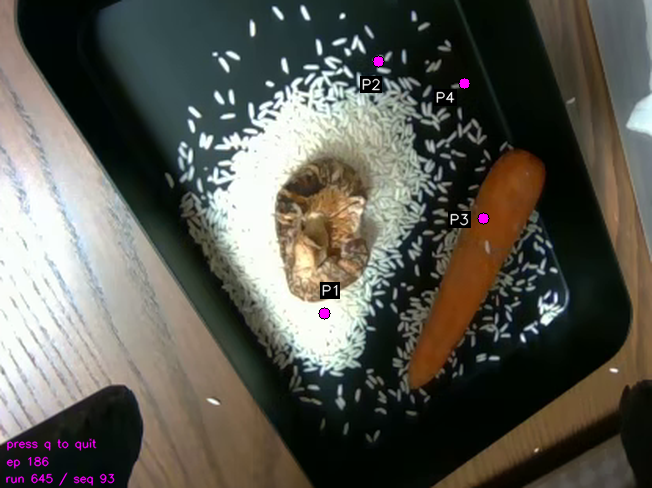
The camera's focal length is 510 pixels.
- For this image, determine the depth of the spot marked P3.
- Approximately 24.6 centimetres.
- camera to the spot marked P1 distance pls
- 26.1 centimetres.
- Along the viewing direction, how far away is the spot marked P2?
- Maybe 24.1 centimetres.
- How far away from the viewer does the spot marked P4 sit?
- 25.3 centimetres, roughly.
